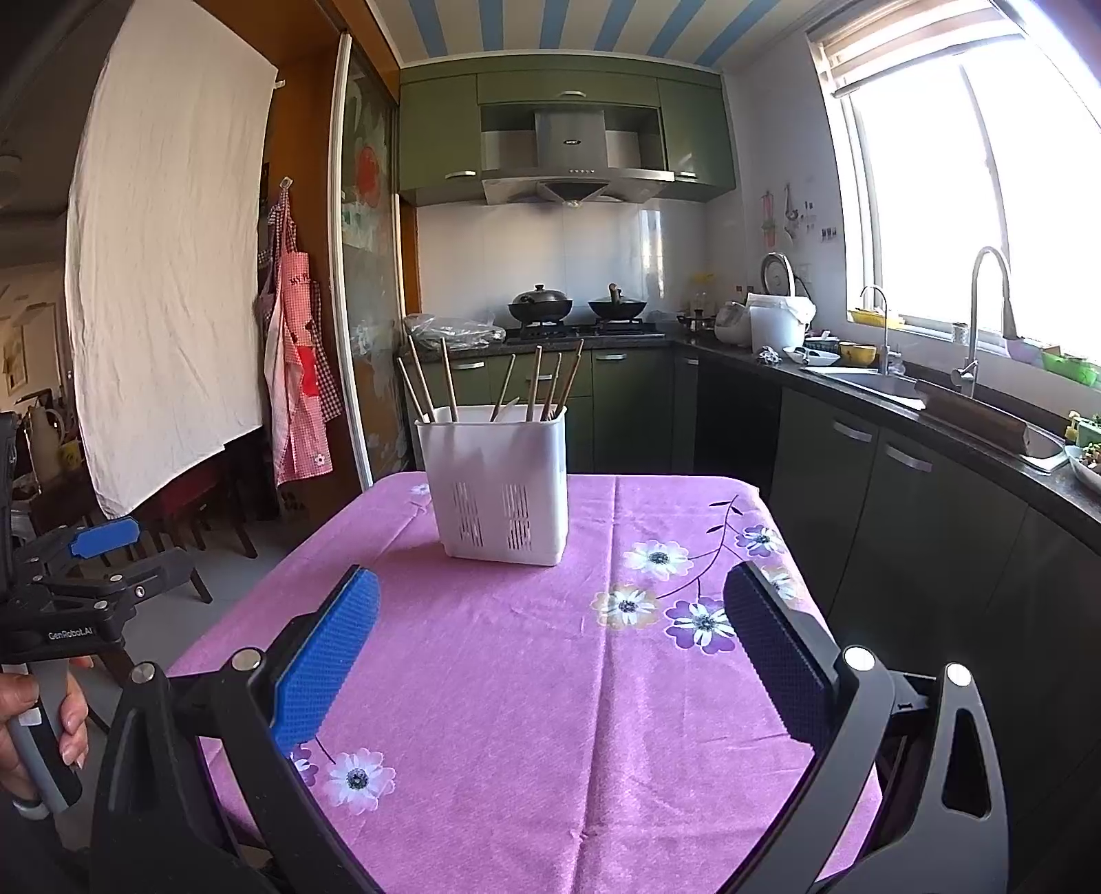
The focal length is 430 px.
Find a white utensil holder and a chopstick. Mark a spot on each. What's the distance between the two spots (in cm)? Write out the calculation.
White utensil holder: pixel (495, 476), depth ~ 40.1 cm
Chopstick: pixel (544, 417), depth ~ 40.6 cm
Offset in the image plane ~ 7.3 cm
Depth offset = 40.6 - 40.1 = 0.5 cm
Distance = sqrt(offset in the image plane**2 + depth offset**2) = sqrt(7.3**2 + 0.5**2) = 7.3 cm
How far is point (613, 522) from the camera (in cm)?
51.0
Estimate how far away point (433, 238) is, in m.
2.122
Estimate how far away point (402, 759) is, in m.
0.217
